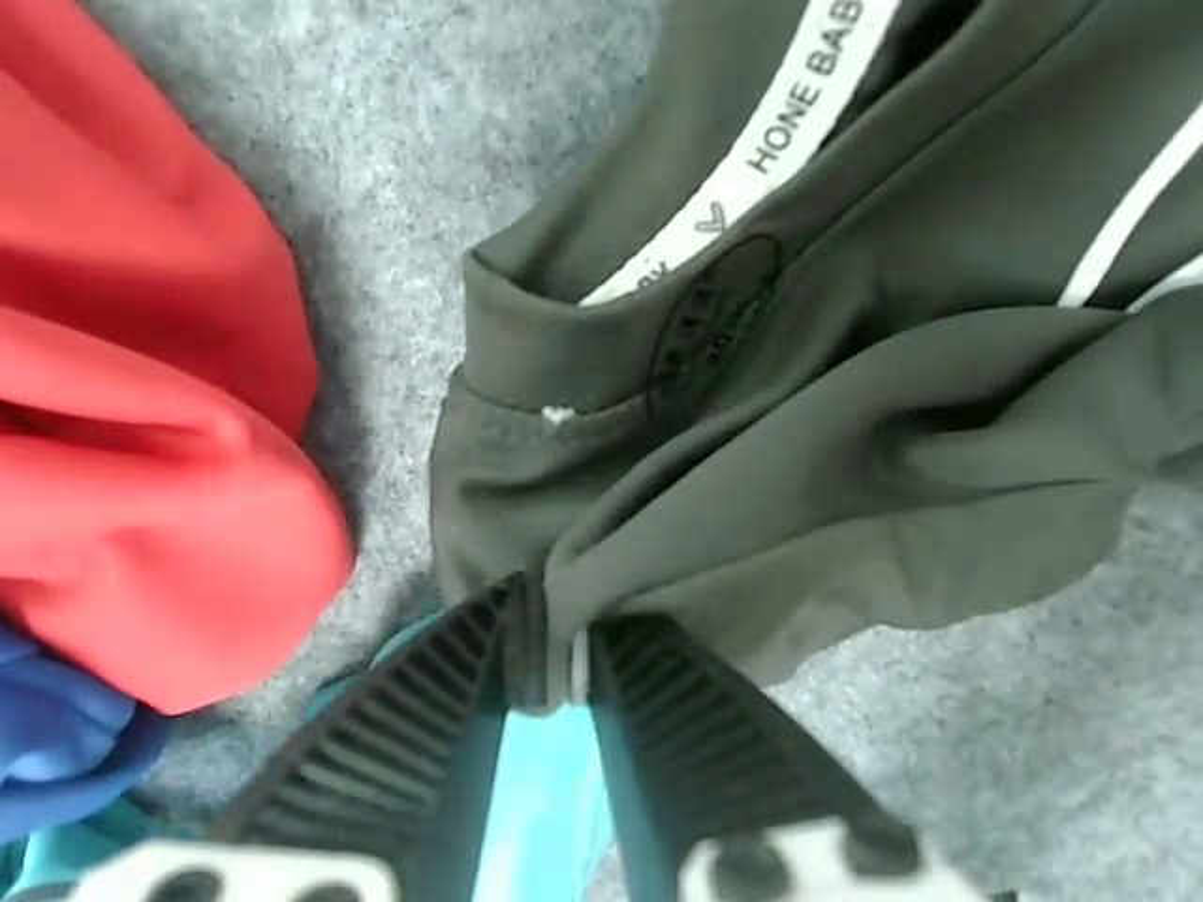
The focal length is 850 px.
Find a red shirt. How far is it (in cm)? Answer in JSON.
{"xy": [132, 433], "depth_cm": 11.6}
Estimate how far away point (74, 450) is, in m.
0.112
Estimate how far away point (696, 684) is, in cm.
10.4
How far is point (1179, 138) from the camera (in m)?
0.139
